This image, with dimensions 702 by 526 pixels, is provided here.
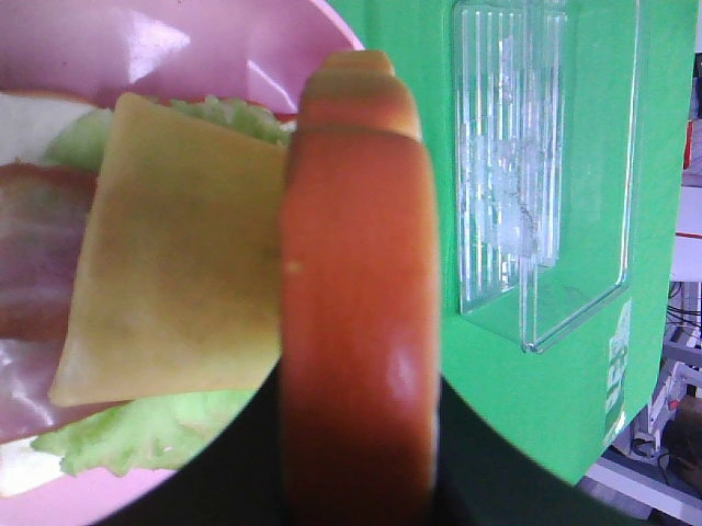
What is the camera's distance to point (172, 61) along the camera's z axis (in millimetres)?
171

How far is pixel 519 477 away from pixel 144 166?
0.11 metres

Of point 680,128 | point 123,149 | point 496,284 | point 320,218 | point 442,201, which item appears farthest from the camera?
point 680,128

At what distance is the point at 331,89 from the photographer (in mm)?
78

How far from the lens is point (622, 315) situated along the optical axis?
0.52m

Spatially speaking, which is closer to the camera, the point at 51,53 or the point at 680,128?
the point at 51,53

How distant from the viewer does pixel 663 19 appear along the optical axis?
0.47m

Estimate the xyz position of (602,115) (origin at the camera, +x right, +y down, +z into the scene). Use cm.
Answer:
(16.8, -8.2, 36.0)

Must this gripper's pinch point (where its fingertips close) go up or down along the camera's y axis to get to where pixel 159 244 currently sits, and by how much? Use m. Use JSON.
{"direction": "up", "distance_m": 0.030}

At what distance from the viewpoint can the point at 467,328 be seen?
33.3cm

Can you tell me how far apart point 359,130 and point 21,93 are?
10.7 centimetres

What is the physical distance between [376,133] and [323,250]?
1.8 cm

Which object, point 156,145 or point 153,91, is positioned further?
point 153,91

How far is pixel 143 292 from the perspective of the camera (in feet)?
0.47

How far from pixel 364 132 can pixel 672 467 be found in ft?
10.63

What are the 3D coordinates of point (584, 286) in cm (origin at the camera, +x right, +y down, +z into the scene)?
(15.5, 3.2, 36.0)

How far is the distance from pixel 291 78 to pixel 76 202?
92mm

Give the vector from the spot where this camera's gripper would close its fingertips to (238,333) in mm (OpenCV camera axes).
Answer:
(-33, -3, 42)

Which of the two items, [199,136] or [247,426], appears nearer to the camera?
[247,426]

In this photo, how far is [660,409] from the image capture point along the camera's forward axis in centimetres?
269.2

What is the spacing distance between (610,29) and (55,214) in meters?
0.34

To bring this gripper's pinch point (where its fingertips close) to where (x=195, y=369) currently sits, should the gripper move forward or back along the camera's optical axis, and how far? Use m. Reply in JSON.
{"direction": "forward", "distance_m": 0.038}

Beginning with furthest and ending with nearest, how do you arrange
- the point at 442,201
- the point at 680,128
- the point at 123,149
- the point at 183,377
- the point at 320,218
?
the point at 680,128 → the point at 442,201 → the point at 183,377 → the point at 123,149 → the point at 320,218

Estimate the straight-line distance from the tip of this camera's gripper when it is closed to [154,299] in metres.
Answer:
0.06

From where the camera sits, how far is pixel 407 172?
0.07 m

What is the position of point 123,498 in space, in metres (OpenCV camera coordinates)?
(-0.074, 0.085, 0.179)

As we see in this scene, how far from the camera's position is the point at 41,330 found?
0.13m
